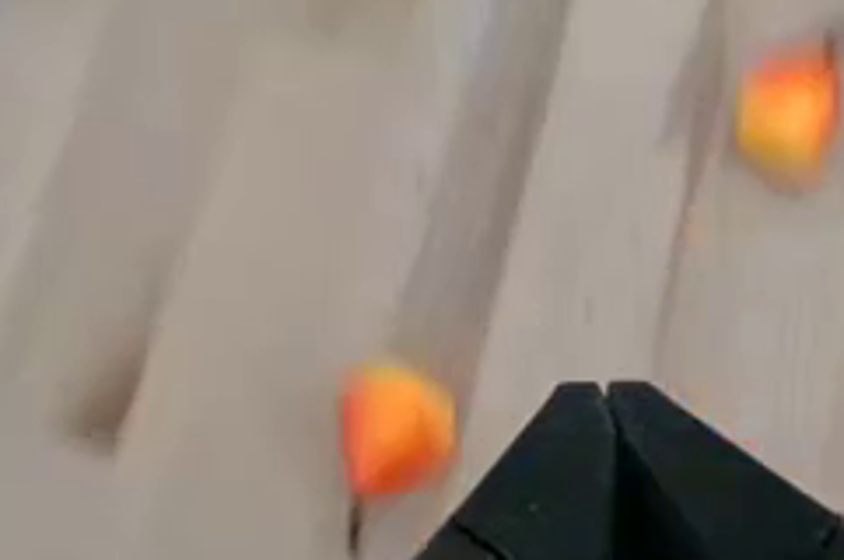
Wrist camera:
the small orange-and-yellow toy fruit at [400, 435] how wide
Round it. ~3 cm
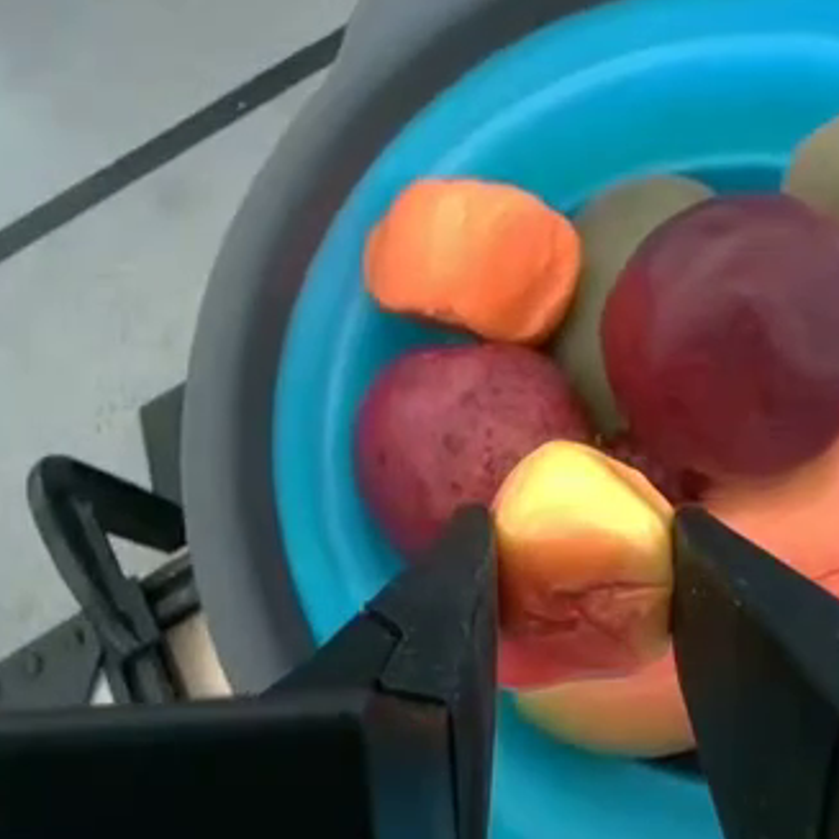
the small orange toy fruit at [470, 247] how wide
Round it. ~3 cm
